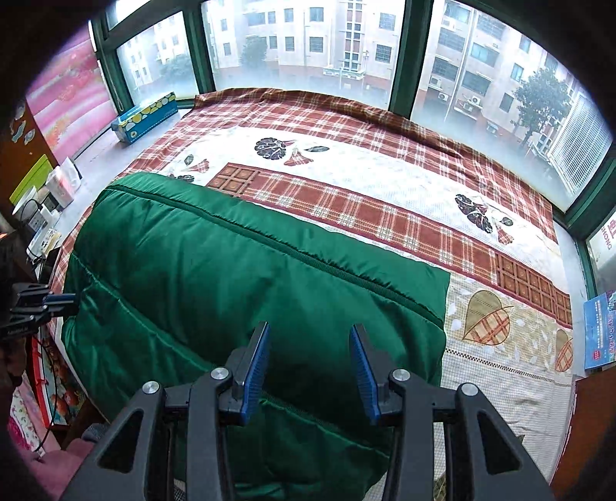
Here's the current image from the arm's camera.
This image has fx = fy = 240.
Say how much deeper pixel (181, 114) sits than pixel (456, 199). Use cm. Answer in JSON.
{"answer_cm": 25.1}
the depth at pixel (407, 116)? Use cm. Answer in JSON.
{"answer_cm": 43.0}
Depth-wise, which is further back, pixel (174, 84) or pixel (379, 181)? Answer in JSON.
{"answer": "pixel (174, 84)"}
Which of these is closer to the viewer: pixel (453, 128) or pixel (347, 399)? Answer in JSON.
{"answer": "pixel (347, 399)"}
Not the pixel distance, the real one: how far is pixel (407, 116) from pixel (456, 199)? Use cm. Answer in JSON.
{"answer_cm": 24.4}
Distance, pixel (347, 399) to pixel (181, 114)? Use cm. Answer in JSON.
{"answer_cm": 88.9}
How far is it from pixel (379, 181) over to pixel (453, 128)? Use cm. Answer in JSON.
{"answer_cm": 28.7}
